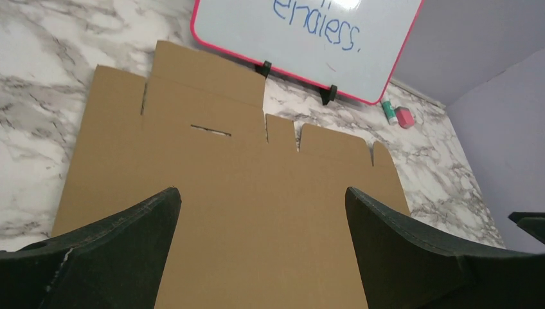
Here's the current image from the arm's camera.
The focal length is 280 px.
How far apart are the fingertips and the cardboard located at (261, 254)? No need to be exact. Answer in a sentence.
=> It's 224 millimetres.
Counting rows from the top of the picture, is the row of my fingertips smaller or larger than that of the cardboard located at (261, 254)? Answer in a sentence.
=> The row number is smaller for the fingertips.
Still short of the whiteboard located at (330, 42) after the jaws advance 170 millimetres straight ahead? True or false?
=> true
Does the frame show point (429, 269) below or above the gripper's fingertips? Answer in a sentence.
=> Point (429, 269) appears below the gripper's fingertips in the frame.
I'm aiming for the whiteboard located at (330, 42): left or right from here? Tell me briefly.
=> My answer: right.
